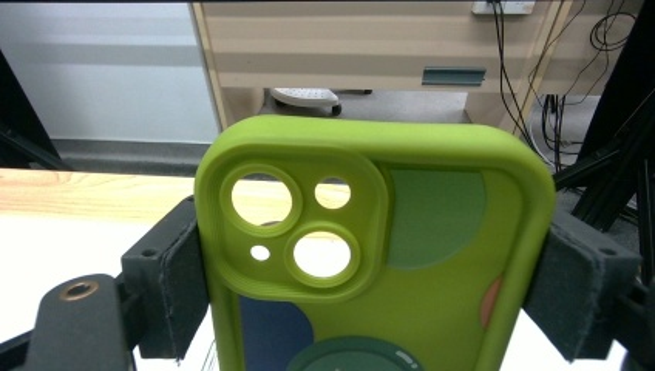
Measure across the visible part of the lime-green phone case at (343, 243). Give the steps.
Physical size ~ 7.0 cm
Endpoints: (201, 243), (541, 243)
Apparent size = 541 - 201 = 340 px
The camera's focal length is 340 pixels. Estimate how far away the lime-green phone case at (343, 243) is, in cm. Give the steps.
Depth = focal length * physical size / apparent size = 340 * 7.0 / 340 = 7.0 cm
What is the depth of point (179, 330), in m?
0.068
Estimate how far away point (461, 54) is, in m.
1.150
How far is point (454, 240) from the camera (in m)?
0.068
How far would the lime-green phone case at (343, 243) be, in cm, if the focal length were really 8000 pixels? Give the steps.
Depth = focal length * physical size / apparent size = 8000 * 7.0 / 340 = 164.7 cm
